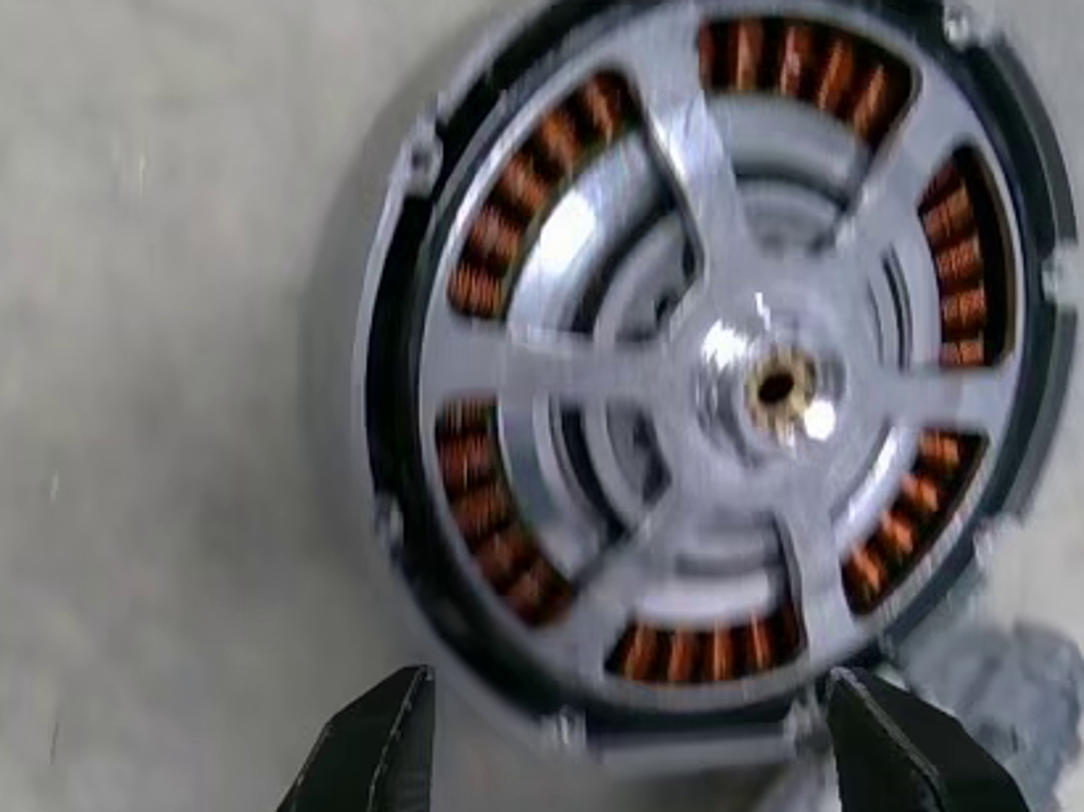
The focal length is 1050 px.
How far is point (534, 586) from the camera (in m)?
0.118
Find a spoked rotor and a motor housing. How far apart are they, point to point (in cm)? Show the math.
Spoked rotor: at (729, 396), depth ~ 11.5 cm
Motor housing: at (412, 449), depth ~ 11.1 cm
Offset across the image ~ 3.5 cm
Depth offset = 11.5 - 11.1 = 0.4 cm
Straight-line distance = sqrt(offset across the image**2 + depth offset**2) = sqrt(3.5**2 + 0.4**2) = 3.5 cm
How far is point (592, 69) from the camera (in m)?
0.105
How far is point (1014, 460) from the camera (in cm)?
13.2
